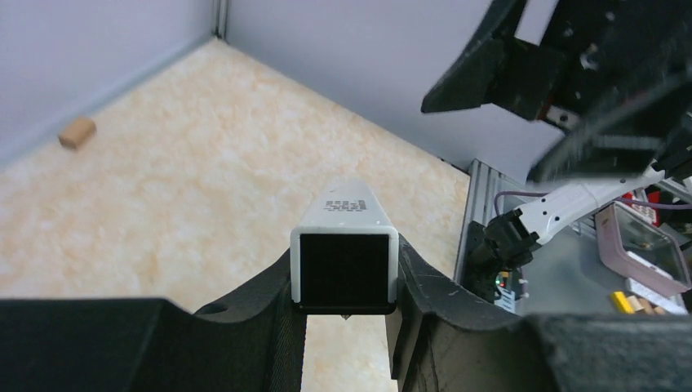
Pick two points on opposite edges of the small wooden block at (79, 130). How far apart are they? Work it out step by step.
Actual size ≈ 5.8 cm
Edges: (64, 146), (91, 119)
Apparent size = √((91 - 64)² + (146 - 119)²) = 38 px
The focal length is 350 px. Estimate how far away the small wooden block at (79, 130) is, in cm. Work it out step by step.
Distance = focal length × actual size / apparent size = 350 × 5.8 / 38 = 53.4 cm
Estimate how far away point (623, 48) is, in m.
0.202
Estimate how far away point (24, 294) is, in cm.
42.4
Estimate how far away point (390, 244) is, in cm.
9.8
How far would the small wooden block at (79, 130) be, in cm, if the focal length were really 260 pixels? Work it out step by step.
Distance = focal length × actual size / apparent size = 260 × 5.8 / 38 = 39.7 cm
